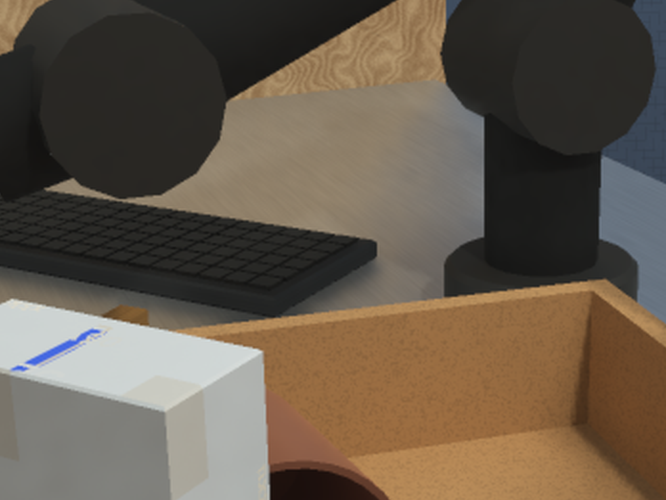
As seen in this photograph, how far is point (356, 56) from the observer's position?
5.068 ft

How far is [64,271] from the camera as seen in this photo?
0.990 meters

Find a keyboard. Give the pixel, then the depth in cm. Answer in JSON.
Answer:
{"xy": [142, 250], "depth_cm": 99.4}

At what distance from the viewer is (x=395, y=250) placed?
1.033m

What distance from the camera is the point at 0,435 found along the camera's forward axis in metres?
0.347

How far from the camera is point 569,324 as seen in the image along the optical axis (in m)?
0.726

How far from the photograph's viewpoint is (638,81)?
829mm

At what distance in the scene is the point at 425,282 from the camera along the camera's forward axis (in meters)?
0.966

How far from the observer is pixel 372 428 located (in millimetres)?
716

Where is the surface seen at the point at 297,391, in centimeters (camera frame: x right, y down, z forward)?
(-1.7, 6.7, 70.0)

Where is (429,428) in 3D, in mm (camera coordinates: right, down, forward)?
(48, 88, 724)
